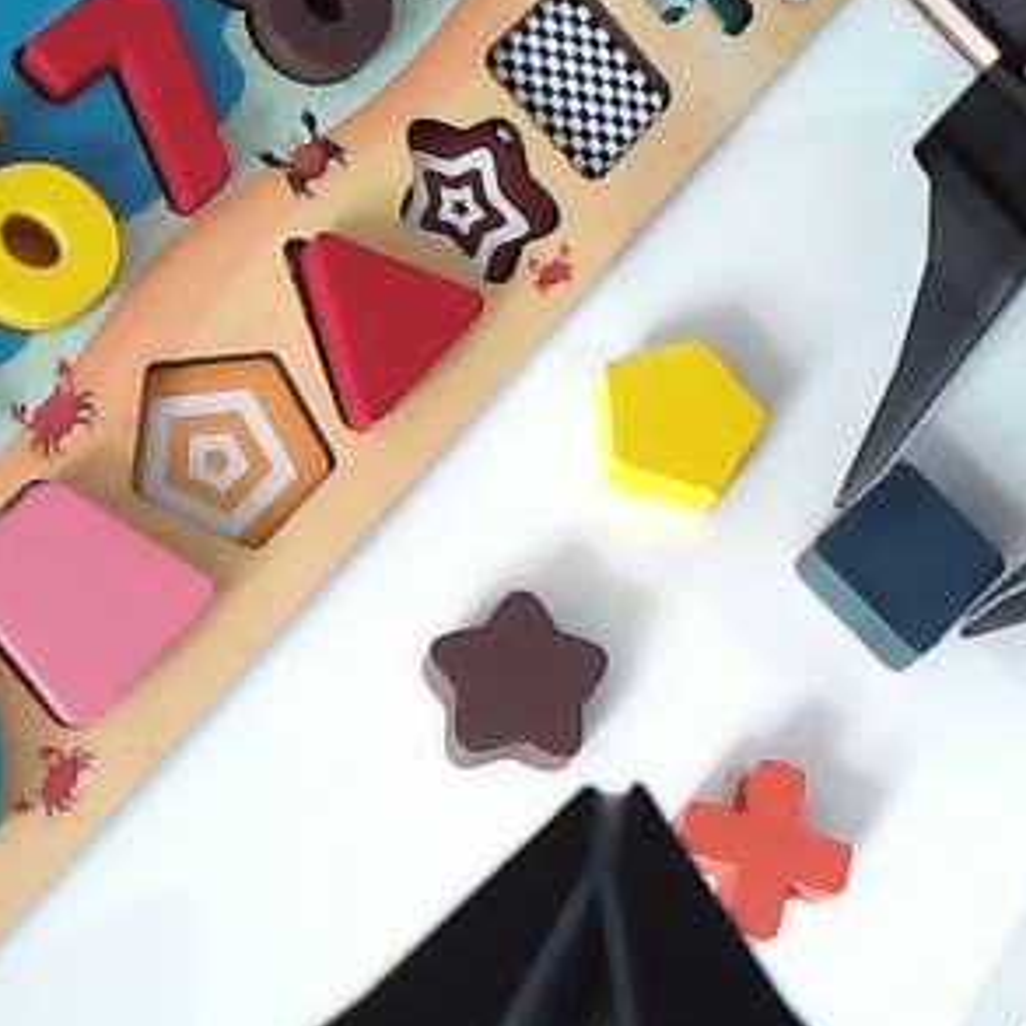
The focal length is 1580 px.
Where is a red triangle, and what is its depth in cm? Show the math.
Pixel: (379, 323)
Endpoints: (317, 340), (469, 287)
Size in the image = √((469 − 317)² + (340 − 287)²) = 161 px
Actual size ≈ 3.1 cm
Distance from the camera = focal length × actual size ÷ size in the image = 1580 × 3.1 ÷ 161 = 30.4 cm
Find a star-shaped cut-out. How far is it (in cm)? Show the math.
Pixel: (477, 194)
Endpoints: (408, 127), (532, 241)
Size in the image = √((532 − 408)² + (241 − 127)²) = 168 px
Actual size ≈ 3.2 cm
Distance from the camera = focal length × actual size ÷ size in the image = 1580 × 3.2 ÷ 168 = 30.1 cm
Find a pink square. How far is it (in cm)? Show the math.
Pixel: (82, 597)
Endpoints: (9, 656), (135, 529)
Size in the image = √((135 − 9)² + (656 − 529)²) = 179 px
Actual size ≈ 2.9 cm
Distance from the camera = focal length × actual size ÷ size in the image = 1580 × 2.9 ÷ 179 = 25.6 cm
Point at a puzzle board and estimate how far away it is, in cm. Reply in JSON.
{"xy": [124, 670], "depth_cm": 26.7}
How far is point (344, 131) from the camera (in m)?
0.306
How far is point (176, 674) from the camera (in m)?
0.277
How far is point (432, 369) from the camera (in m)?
0.308
